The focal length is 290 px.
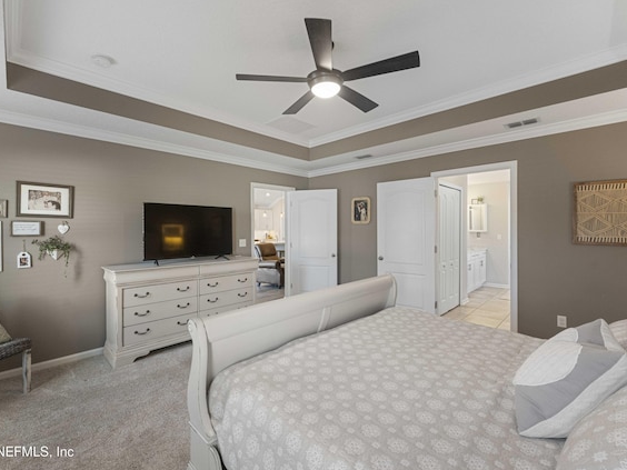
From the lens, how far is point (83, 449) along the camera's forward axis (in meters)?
1.81

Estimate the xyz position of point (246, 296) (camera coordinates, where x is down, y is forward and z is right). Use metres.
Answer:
(0.83, 3.94, -0.92)

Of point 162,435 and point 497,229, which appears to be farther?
point 497,229

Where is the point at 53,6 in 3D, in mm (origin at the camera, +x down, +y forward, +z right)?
(-1418, 1769, -1611)

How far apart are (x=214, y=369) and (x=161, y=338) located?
82.9 inches

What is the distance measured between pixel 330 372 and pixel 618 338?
4.24 feet

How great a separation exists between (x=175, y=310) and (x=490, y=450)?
316 centimetres

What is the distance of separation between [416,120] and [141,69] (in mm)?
2866

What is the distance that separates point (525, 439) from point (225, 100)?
3459 millimetres

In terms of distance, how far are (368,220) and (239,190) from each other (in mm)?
2094

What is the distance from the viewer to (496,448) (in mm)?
981

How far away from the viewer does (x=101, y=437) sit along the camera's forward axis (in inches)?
75.6

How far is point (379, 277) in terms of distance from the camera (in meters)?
2.76

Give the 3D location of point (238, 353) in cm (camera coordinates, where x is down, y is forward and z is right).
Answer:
(65, 158, -41)

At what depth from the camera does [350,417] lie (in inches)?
43.8

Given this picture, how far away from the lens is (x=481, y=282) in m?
6.86

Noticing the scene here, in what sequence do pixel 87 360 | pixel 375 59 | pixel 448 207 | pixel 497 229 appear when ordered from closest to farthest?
pixel 375 59
pixel 87 360
pixel 448 207
pixel 497 229

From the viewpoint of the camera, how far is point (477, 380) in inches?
54.7

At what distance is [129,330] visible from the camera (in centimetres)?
295

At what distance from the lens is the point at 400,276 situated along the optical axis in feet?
14.2

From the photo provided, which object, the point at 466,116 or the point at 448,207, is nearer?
the point at 466,116

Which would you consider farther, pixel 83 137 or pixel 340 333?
pixel 83 137

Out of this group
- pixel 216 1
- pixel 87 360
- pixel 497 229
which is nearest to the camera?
pixel 216 1
